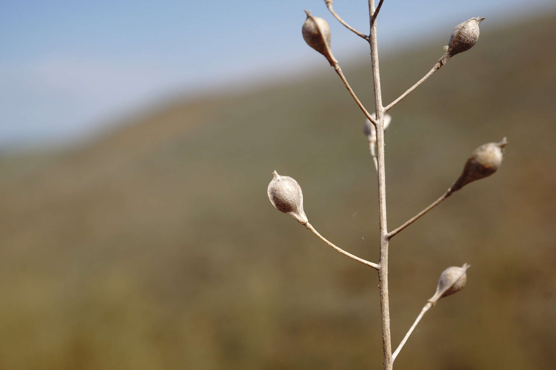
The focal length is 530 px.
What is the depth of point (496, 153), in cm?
5.9
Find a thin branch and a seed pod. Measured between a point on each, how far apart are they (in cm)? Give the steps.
Thin branch: pixel (340, 73), depth ≈ 6.4 cm
Seed pod: pixel (481, 163), depth ≈ 5.9 cm
Difference across the image ≈ 1.9 cm
Depth difference = 6.4 - 5.9 = 0.5 cm
Total distance = sqrt(difference across the image^2 + depth difference^2) = sqrt(1.9^2 + 0.5^2) = 2.0 cm
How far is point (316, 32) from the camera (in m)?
0.062
